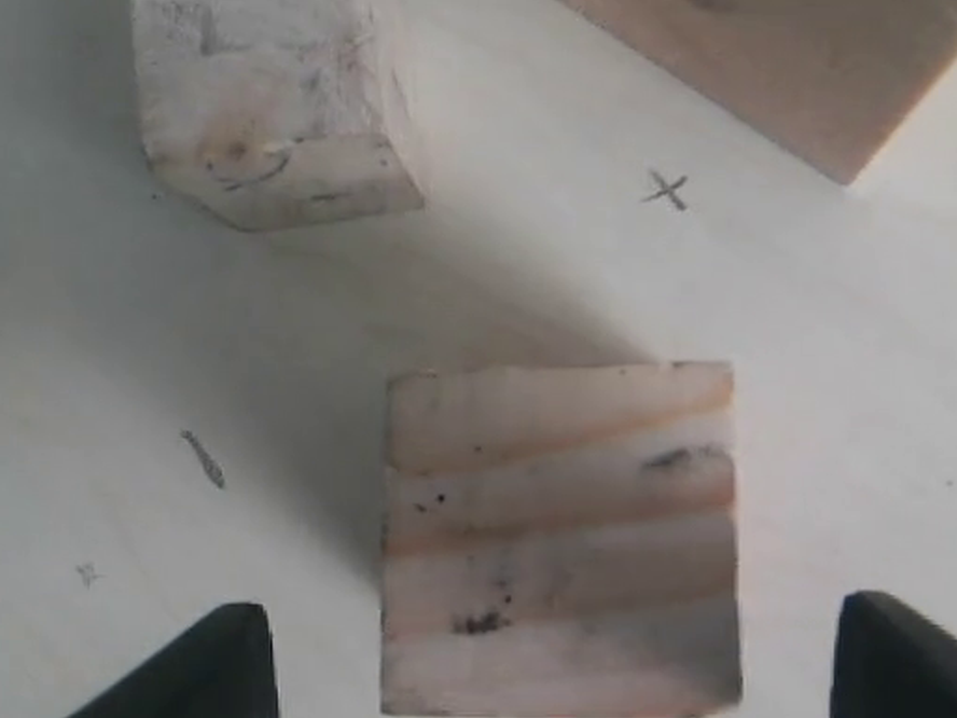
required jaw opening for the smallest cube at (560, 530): 1.9 inches
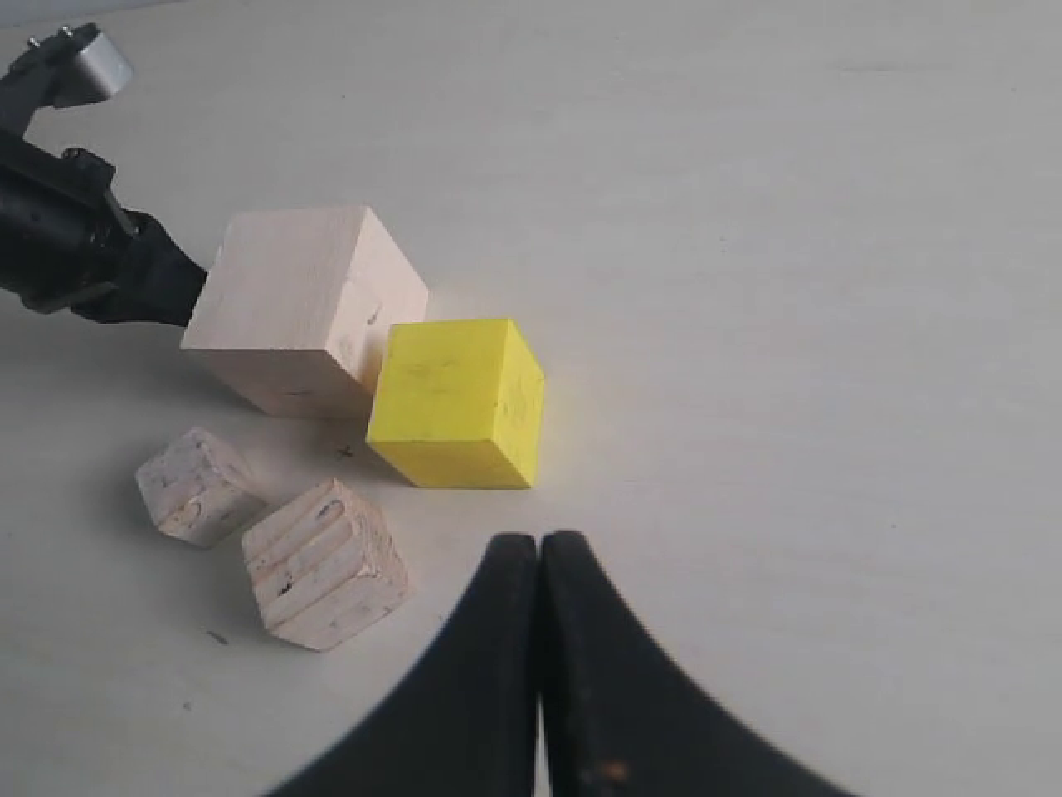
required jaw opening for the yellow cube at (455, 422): 3.1 inches
